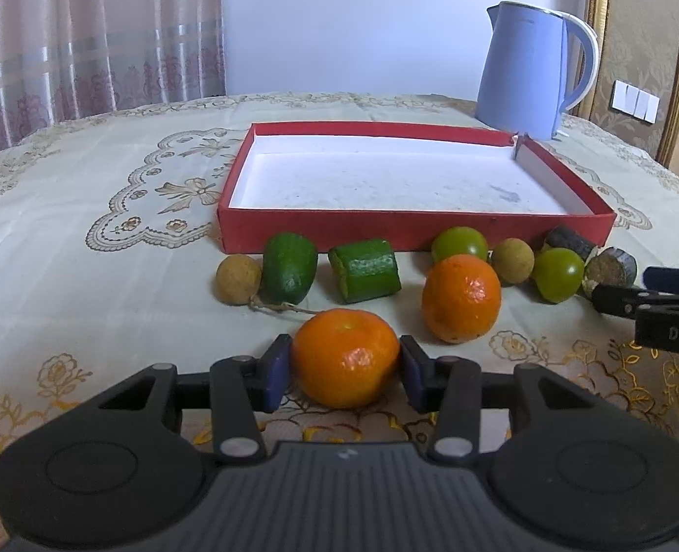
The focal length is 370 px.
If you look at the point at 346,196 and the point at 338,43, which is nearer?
the point at 346,196

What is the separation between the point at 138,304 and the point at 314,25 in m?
1.193

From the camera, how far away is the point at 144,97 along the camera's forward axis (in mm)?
892

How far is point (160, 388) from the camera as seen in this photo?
0.081 meters

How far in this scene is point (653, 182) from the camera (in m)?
0.436

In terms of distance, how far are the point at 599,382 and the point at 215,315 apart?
0.208 m

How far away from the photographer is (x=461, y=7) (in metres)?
0.860

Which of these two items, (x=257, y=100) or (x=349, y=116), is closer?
(x=349, y=116)

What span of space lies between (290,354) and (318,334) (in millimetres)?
14

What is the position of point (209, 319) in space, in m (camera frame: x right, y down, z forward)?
(-0.069, 0.024, 0.186)

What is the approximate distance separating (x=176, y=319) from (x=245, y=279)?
45mm

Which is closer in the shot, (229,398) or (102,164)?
(229,398)

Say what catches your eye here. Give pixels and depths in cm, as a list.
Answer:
- blue kettle (529, 71): 45.8 cm
- empty red tray (407, 233): 22.8 cm
- tangerine (346, 358): 12.8 cm
- avocado (289, 267): 19.0 cm

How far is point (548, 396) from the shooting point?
7.9 cm

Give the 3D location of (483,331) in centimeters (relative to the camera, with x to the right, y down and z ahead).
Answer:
(7.0, 2.8, 16.8)

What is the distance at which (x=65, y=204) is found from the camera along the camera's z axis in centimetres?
28.2

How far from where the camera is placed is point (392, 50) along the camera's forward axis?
102.0cm

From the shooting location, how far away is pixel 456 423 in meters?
0.070
